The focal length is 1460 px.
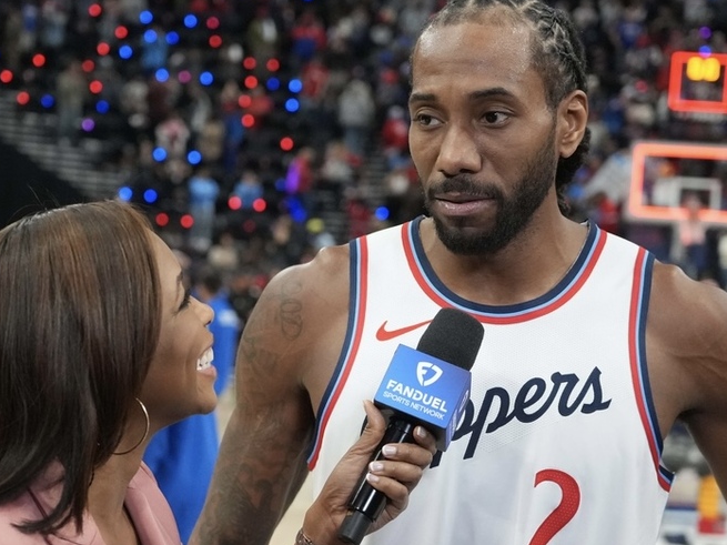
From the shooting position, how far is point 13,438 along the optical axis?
165 centimetres

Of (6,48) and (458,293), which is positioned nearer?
(458,293)

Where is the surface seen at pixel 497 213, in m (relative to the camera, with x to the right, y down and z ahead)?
(0.20, -0.09, 2.18)

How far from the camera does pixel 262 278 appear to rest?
1663 cm

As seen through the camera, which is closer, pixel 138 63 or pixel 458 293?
pixel 458 293

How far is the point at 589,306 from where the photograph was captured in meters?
2.21

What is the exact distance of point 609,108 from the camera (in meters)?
18.7

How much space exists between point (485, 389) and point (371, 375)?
169 millimetres

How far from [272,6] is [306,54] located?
3.71 ft

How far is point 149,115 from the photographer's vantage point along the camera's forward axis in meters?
19.6

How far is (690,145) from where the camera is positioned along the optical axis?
611 inches

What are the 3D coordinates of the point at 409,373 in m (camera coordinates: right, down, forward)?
(0.06, 0.12, 1.79)

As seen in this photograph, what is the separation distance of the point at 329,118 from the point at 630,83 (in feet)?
13.1

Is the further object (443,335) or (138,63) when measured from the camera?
(138,63)

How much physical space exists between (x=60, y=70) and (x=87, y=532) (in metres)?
19.3

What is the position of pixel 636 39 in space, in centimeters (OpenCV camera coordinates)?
(379, -323, 2042)

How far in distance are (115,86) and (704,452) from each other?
59.9ft

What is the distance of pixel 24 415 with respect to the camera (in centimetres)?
164

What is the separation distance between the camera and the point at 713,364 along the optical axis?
2.20 m

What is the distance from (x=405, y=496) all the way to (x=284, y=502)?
63 cm

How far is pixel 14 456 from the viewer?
163 cm
